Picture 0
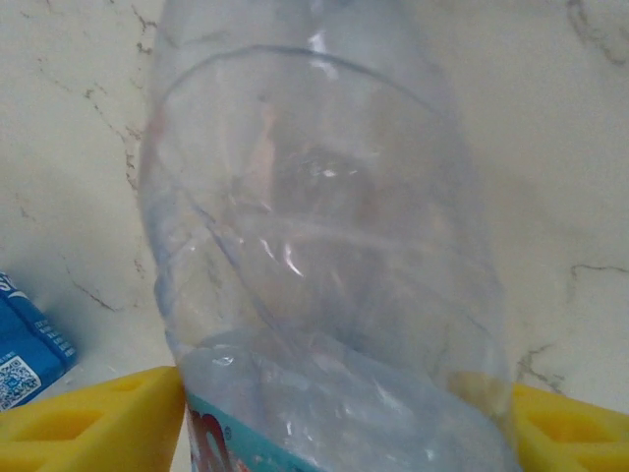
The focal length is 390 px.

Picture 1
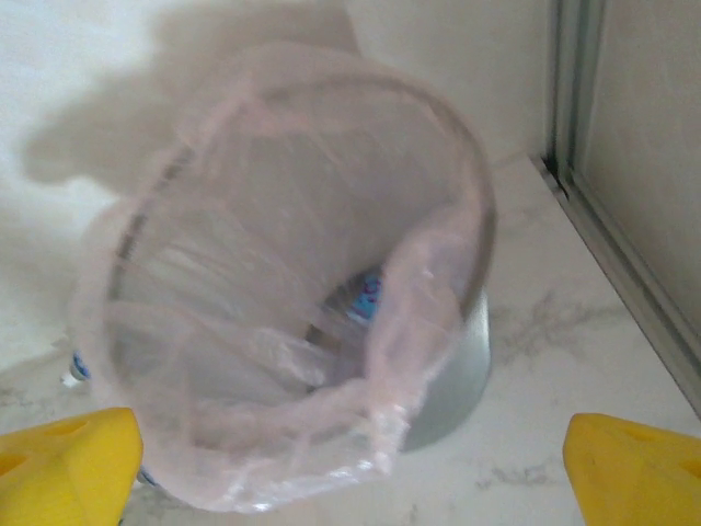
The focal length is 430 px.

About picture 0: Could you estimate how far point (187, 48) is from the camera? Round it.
11 cm.
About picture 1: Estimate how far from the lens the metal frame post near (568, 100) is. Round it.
45 cm.
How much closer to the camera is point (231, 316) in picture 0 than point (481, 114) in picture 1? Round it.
35 cm.
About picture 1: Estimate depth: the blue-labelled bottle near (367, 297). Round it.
49 cm.
